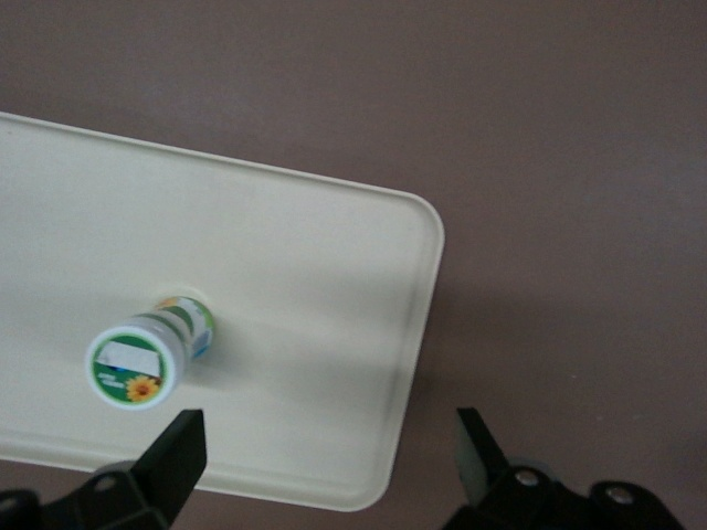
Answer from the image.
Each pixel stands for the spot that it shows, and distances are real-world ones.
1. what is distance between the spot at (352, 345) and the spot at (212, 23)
approximately 0.263 meters
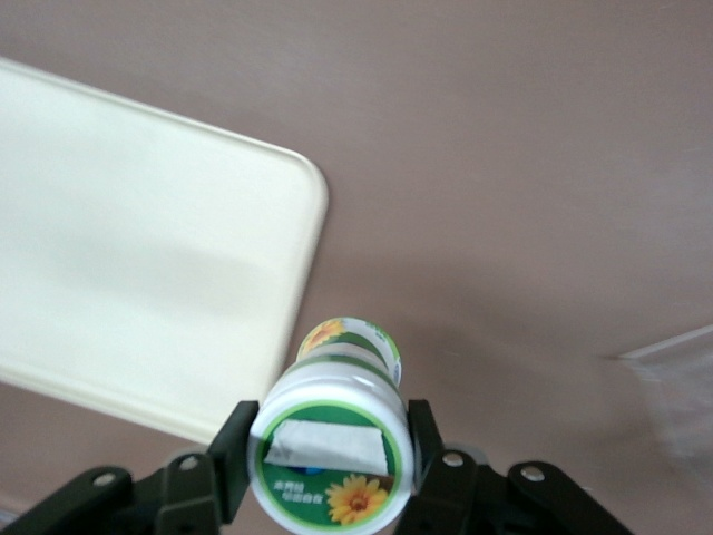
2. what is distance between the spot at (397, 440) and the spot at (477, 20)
approximately 0.305 meters
